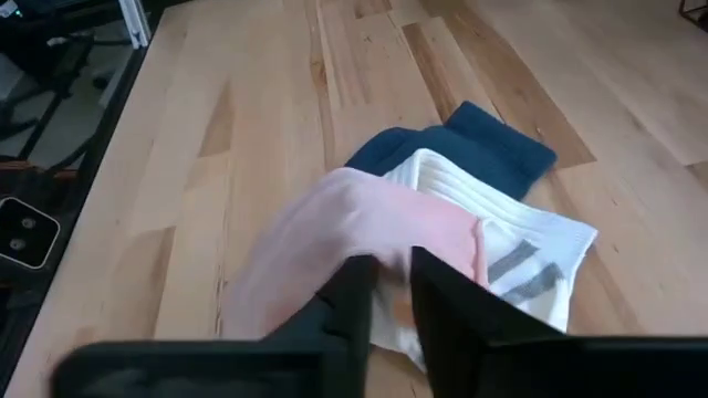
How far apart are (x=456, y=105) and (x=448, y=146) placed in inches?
2.56

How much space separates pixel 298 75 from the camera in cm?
38.5

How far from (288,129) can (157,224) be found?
0.449 ft

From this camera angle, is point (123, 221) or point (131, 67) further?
point (131, 67)

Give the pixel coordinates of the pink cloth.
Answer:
(365, 239)

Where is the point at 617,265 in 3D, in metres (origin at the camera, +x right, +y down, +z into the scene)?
(0.144, 0.037, 0.198)

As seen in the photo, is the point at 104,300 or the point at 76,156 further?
the point at 76,156

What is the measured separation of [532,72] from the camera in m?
0.31

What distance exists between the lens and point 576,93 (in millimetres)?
283

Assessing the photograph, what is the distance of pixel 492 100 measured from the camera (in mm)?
298

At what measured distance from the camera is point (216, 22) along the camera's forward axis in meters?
0.52

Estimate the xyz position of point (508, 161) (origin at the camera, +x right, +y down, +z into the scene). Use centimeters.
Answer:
(10.1, -2.6, 24.5)

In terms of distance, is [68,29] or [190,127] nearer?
[190,127]

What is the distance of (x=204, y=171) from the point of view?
321mm

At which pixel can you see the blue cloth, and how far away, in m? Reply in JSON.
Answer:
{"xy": [481, 139], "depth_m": 0.260}

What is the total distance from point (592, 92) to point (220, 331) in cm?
32.3

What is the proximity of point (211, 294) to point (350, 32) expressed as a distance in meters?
0.33

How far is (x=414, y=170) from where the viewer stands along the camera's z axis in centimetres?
21.0

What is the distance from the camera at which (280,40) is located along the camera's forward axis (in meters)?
0.45
